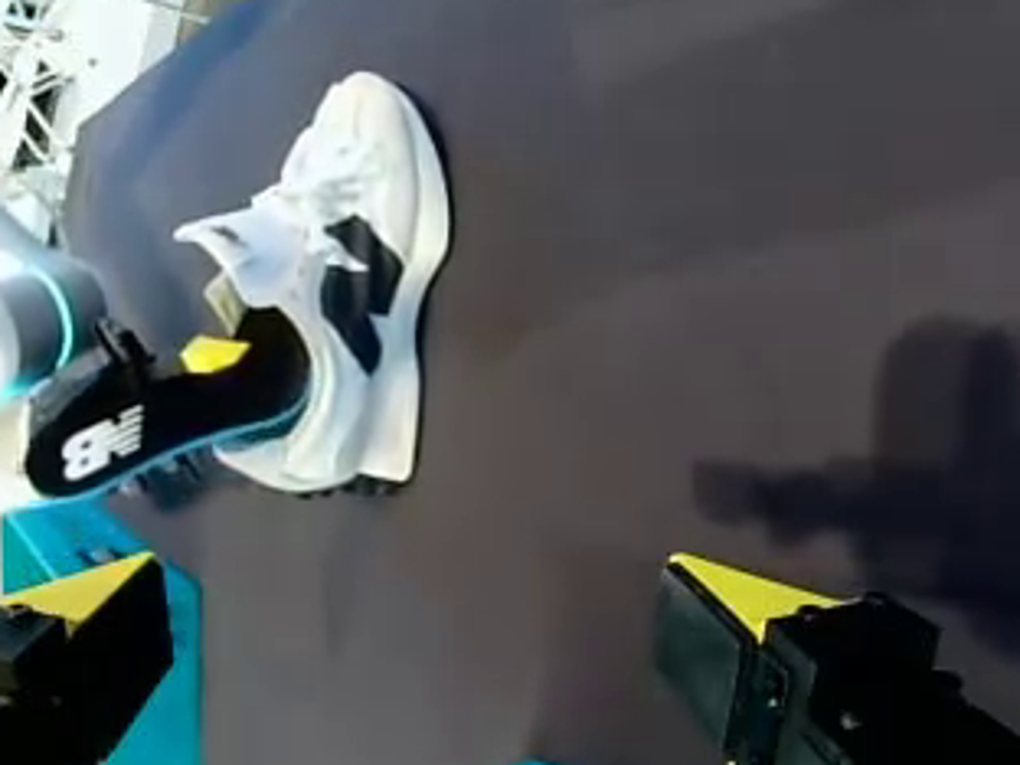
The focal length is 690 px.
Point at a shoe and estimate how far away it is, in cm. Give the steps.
Pixel: (338, 250)
Endpoints: (298, 138), (360, 475)
Size in the image = sqrt((360 - 298)**2 + (475 - 138)**2) = 343 px
Real size ~ 22.4 cm
Distance = focal length * real size / size in the image = 690 * 22.4 / 343 = 45.1 cm
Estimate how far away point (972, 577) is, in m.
0.208
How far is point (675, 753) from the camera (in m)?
0.289
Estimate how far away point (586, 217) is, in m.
0.380
